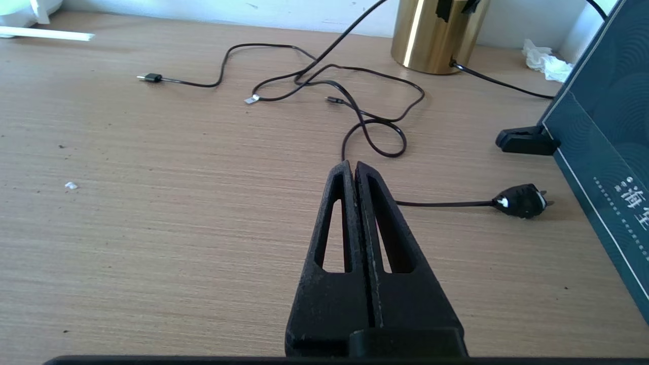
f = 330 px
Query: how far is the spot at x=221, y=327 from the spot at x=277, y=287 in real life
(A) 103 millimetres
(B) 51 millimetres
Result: B
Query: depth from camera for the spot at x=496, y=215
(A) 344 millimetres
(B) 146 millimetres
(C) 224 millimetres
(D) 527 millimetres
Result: A
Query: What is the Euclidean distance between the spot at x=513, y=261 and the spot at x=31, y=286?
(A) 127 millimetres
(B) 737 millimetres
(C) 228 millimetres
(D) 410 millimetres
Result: D
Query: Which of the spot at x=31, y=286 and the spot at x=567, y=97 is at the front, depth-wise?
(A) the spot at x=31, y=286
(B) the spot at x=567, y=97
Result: A
